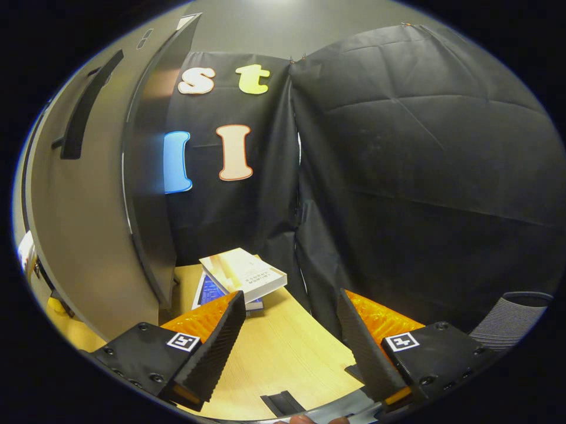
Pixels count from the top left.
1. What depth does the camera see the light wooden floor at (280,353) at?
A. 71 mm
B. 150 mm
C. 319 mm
C.
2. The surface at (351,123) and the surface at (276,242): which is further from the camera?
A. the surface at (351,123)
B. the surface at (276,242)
B.
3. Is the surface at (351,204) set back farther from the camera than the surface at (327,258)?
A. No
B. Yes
A.
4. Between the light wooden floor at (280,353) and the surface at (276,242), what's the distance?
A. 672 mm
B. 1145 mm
A.
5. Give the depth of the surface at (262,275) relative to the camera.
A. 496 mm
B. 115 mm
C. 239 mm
A.
